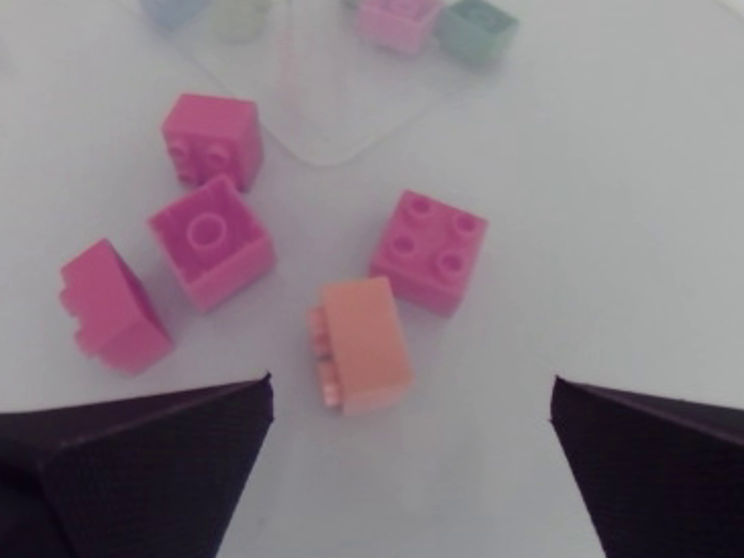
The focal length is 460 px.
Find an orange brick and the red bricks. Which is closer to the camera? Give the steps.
Orange brick: pixel (361, 343), depth: about 11.9 cm
Red bricks: pixel (210, 241), depth: about 14.1 cm
Depths: 11.9 < 14.1
Answer: orange brick
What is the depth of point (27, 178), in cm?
15.3
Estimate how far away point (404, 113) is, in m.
0.198
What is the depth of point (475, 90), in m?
0.214
